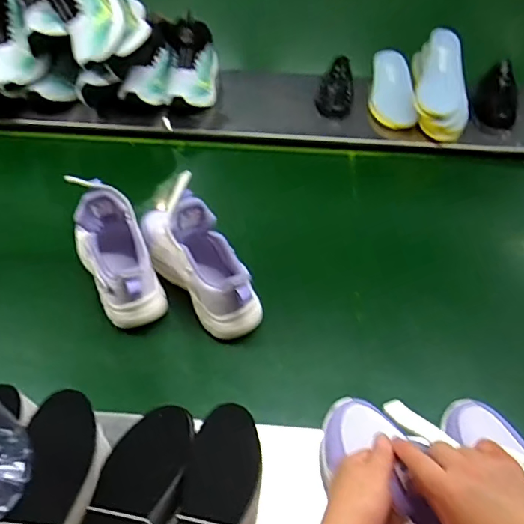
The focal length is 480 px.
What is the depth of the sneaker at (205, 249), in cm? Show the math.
Opposite edges: (158, 187), (245, 335)
Actual size across the line of sight ≈ 24.1 cm
Size in the image = √((245 - 158)² + (335 - 187)²) = 172 px
Distance from the camera = focal length × actual size / size in the image = 480 × 24.1 / 172 = 67.3 cm
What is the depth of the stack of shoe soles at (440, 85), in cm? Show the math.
Opposite edges: (433, 29), (448, 143)
Actual size across the line of sight ≈ 23.7 cm
Size in the image = √((448 - 433)² + (143 - 29)²) = 115 px
Distance from the camera = focal length × actual size / size in the image = 480 × 23.7 / 115 = 98.9 cm
